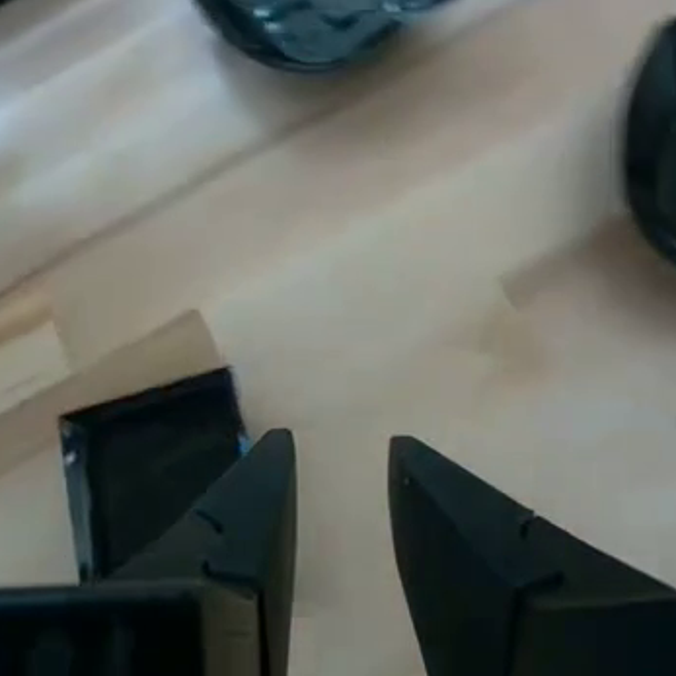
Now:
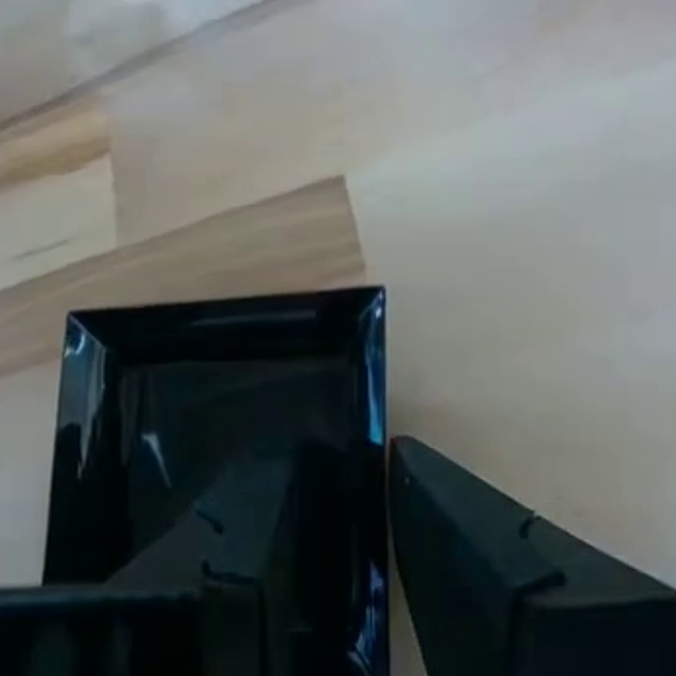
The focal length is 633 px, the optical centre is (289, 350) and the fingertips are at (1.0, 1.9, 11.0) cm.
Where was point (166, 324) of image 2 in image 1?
[116, 411]
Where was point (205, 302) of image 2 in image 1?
[137, 394]
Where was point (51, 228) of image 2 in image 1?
[19, 372]
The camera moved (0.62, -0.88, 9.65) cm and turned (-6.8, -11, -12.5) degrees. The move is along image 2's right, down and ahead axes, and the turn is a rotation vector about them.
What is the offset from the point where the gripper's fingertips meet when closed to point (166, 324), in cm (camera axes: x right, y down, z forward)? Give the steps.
Same point in image 1: (116, 411)
Lens distortion: small
With the camera's turn undone = (116, 411) rotated by (6.8, 11, 12.5) degrees = (240, 311)
Shift in x = 240 − 166 = 74 px
Pixels from centre = 240 − 289 = -49 px
Depth = (focal length × move right − pixels from centre × move ahead) / shift = (633 × 0.62 − (-49) × 9.65) / 74 = (392.46 − (-472.85)) / 74 = 865.31 / 74 = 11.7 cm
Right of the camera = (x − centre x) × depth / focal length = (166 − 289) × 11.7 / 633 = -2.3 cm
Down from the camera = (y − centre y) × depth / focal length = (324 − 350) × 11.7 / 633 = -0.5 cm
Offset = (right, down, depth) − fingertips = (-2.3, -0.5, 11.7) − (1.0, 1.9, 11.0) = (-3.3, -2.4, 0.7) cm
Is that point where the fingertips would close? no
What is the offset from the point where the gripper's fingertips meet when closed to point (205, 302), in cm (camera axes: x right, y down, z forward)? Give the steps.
Same point in image 1: (137, 394)
Lens distortion: small
With the camera's turn undone = (137, 394) rotated by (6.8, 11, 12.5) degrees = (263, 299)
Shift in x = 263 − 205 = 58 px
Pixels from centre = 263 − 289 = -26 px
Depth = (focal length × move right − pixels from centre × move ahead) / shift = (633 × 0.62 − (-26) × 9.65) / 58 = (392.46 − (-250.9)) / 58 = 643.36 / 58 = 11.1 cm
Right of the camera = (x − centre x) × depth / focal length = (205 − 289) × 11.1 / 633 = -1.5 cm
Down from the camera = (y − centre y) × depth / focal length = (302 − 350) × 11.1 / 633 = -0.8 cm
Offset = (right, down, depth) − fingertips = (-1.5, -0.8, 11.1) − (1.0, 1.9, 11.0) = (-2.5, -2.7, 0.1) cm
Is that point where the fingertips would close? no
